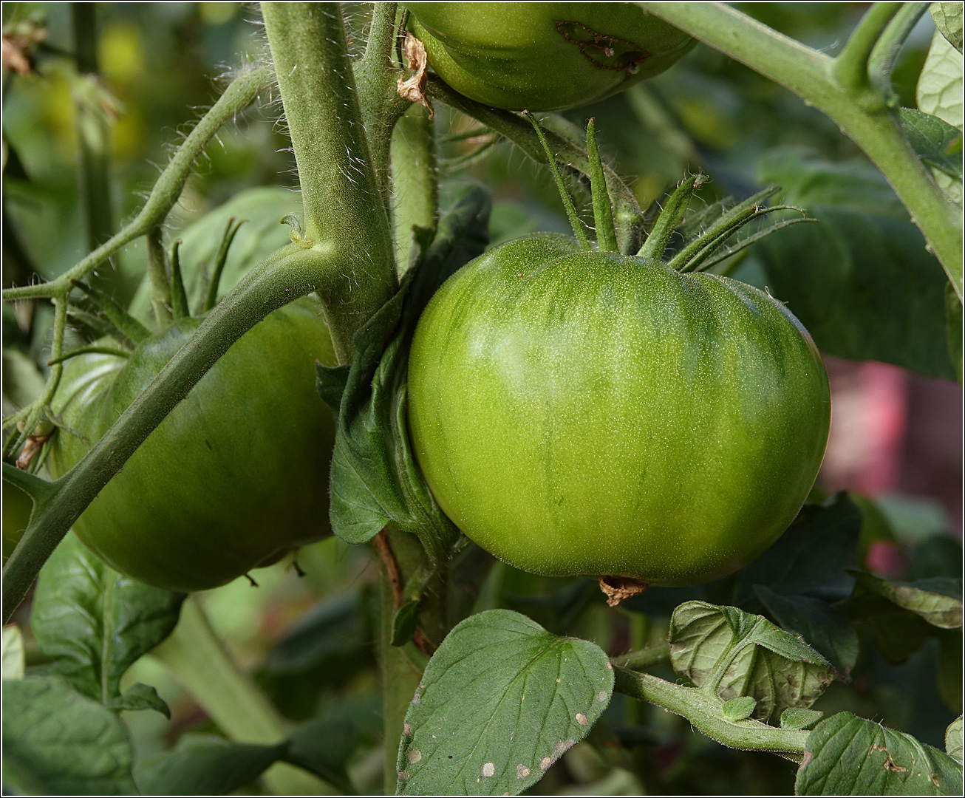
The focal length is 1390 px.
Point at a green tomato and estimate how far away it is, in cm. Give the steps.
Position in the image: (614, 414)
Edge pixels: (411, 368), (819, 457)
Size in the image = sqrt((819 - 411)^2 + (457 - 368)^2) = 418 px
Real size: about 8.3 cm
Depth = focal length * real size / size in the image = 1390 * 8.3 / 418 = 27.6 cm
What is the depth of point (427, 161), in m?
0.350
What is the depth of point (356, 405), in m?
0.304
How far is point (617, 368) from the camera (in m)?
0.270
